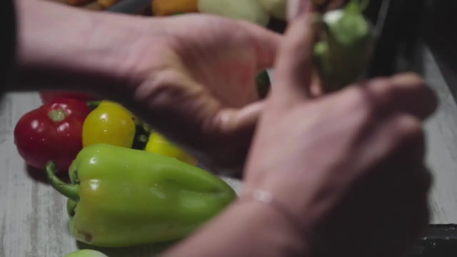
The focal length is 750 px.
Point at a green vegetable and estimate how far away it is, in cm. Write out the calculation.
Location: (137, 196)
Opposite edges: (51, 185), (232, 200)
Size in the image = √((232 − 51)² + (200 − 185)²) = 182 px
True size ≈ 14.5 cm
Depth = focal length × true size ÷ size in the image = 750 × 14.5 ÷ 182 = 59.8 cm
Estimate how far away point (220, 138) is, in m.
0.50
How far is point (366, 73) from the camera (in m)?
0.44
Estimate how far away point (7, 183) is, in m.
0.66
